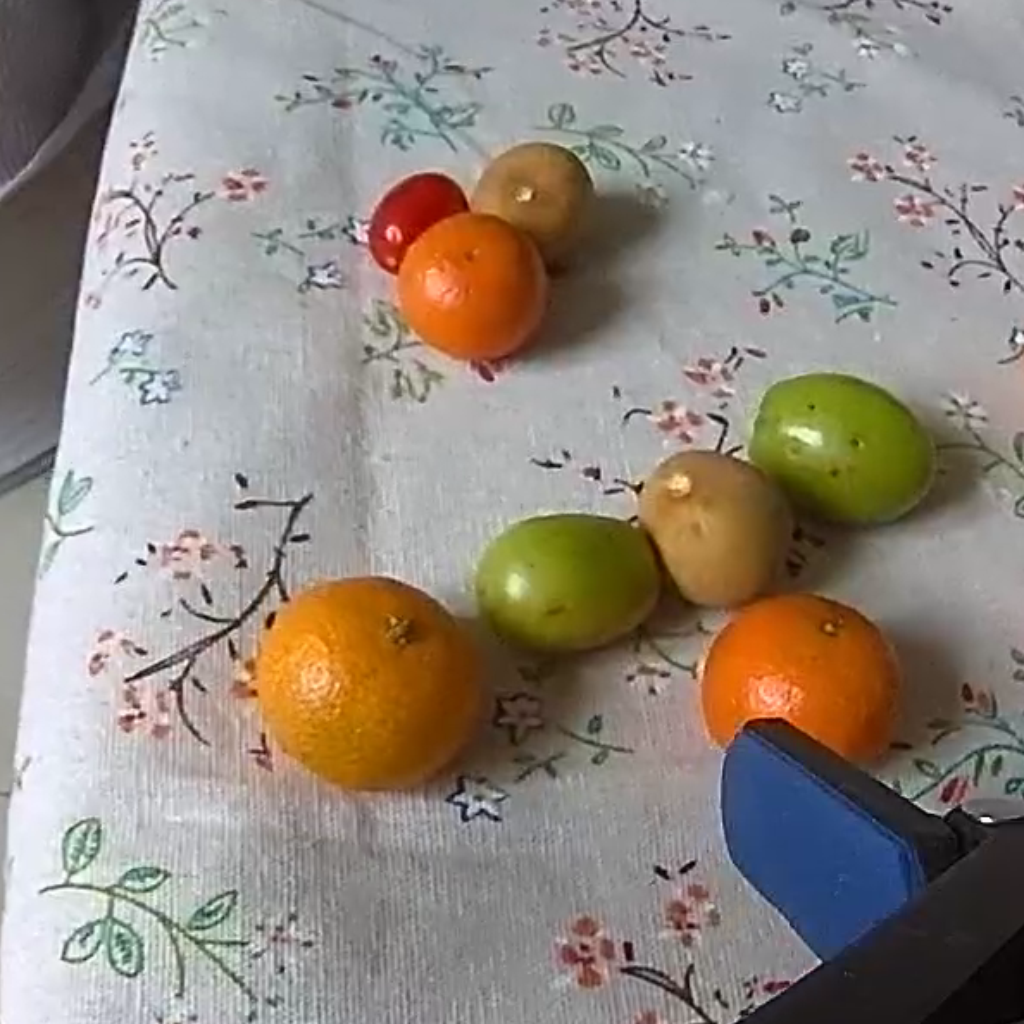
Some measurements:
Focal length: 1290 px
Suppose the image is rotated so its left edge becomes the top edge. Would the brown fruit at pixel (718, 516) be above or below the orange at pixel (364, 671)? below
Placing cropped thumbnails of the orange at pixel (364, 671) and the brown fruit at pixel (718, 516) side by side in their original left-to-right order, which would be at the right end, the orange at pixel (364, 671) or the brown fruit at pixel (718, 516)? the brown fruit
